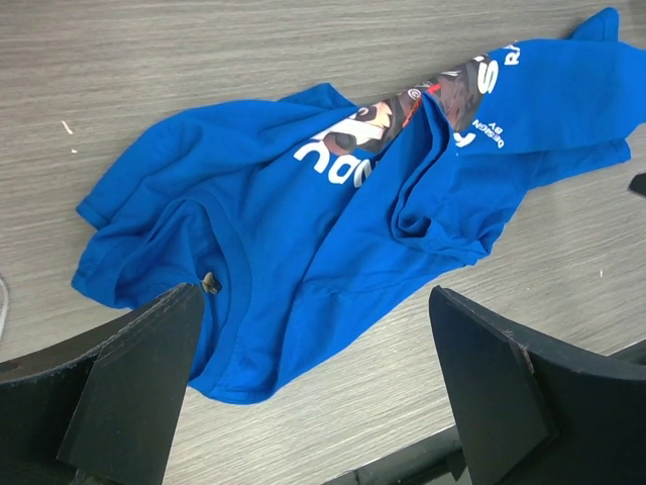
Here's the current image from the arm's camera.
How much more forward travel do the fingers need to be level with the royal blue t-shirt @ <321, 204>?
14.9 cm.
